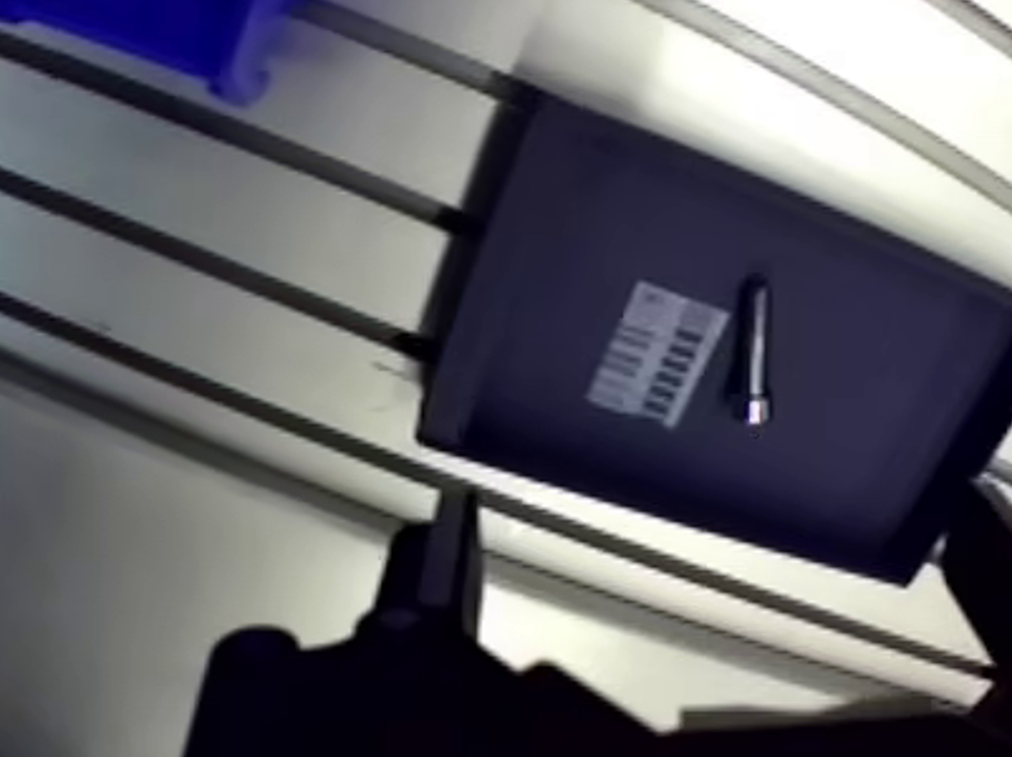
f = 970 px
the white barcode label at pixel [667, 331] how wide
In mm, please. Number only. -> 36
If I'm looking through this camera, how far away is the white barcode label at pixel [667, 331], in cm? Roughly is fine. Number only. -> 35
